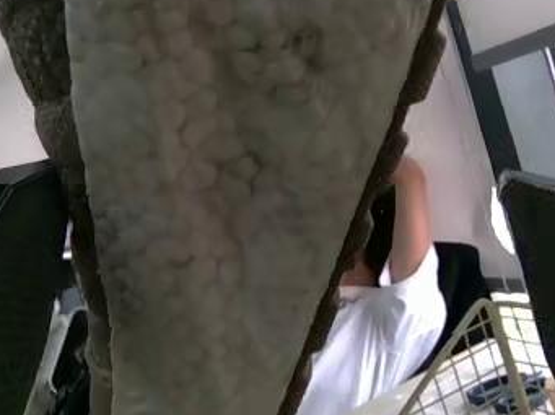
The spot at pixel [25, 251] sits 0.08 meters from the camera.
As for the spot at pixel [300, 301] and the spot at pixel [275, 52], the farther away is the spot at pixel [300, 301].
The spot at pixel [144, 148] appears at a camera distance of 0.08 meters.
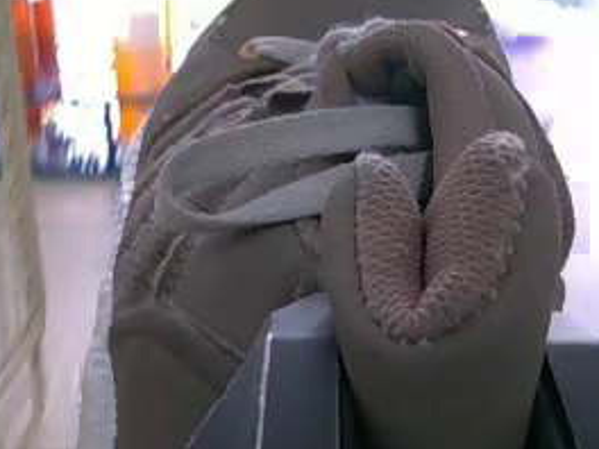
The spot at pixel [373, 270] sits 0.07 meters from the camera.
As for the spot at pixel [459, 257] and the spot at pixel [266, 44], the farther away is the spot at pixel [266, 44].
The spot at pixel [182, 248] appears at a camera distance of 0.11 meters.
